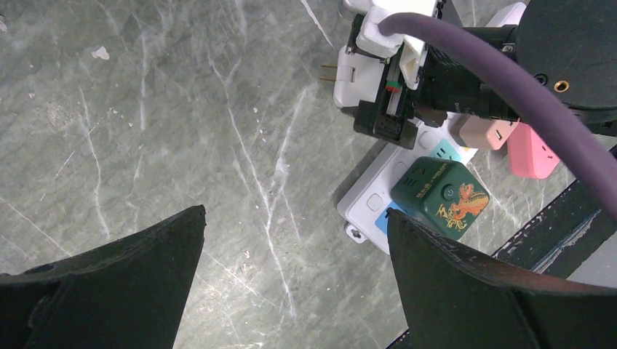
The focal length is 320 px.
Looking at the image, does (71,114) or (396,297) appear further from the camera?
(396,297)

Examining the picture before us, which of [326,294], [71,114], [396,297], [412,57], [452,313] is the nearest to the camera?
[452,313]

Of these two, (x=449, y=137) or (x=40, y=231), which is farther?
(x=449, y=137)

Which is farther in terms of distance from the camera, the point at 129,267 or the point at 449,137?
the point at 449,137

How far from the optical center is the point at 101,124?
271 millimetres

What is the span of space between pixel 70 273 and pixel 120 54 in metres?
0.26

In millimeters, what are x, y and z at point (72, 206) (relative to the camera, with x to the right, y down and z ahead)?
(-207, 26, 273)

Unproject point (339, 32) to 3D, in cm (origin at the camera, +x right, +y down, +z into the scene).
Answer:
(3.2, -14.5, 31.5)

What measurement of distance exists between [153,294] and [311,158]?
0.24 metres

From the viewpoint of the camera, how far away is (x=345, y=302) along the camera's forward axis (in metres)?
0.36

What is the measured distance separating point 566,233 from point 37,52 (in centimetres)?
64.0

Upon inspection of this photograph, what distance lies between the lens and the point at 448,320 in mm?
84

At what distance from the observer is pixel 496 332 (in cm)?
6.3

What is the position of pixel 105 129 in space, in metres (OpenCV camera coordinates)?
(-0.176, -0.041, 0.272)

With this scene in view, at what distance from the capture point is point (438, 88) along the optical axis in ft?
0.69

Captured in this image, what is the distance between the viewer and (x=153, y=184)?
0.947 feet

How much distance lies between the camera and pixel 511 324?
0.06m

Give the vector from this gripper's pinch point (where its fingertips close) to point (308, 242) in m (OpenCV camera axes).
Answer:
(0.007, 0.054, 0.189)

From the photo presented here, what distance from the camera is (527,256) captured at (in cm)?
42.6

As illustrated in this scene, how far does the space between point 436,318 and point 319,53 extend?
0.909ft

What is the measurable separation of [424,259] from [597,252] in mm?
538

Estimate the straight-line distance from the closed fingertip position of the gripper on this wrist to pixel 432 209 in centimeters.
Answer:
16.5

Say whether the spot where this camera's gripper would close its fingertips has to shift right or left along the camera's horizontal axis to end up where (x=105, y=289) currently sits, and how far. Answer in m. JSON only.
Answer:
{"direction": "left", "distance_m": 0.044}

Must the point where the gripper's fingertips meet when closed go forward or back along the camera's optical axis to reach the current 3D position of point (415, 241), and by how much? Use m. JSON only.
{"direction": "back", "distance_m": 0.040}

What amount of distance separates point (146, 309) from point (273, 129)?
0.23 meters

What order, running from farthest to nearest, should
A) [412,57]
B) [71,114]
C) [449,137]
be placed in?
[449,137] > [71,114] > [412,57]

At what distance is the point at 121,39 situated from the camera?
266 mm
